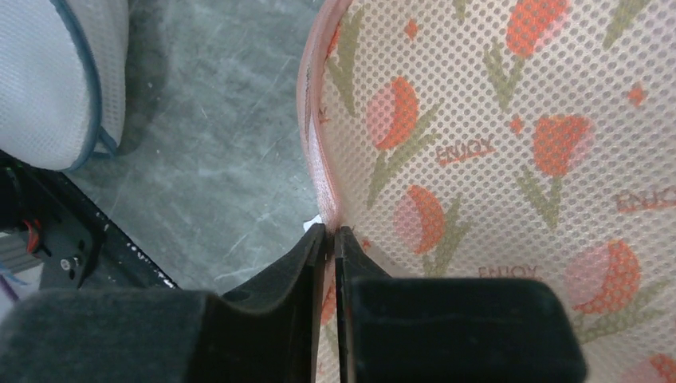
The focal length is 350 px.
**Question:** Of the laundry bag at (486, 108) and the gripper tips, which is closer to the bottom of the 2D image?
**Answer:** The gripper tips

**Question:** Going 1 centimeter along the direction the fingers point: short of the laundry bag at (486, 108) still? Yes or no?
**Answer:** Yes

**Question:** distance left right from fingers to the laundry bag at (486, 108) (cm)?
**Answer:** Right by 6.1 centimeters

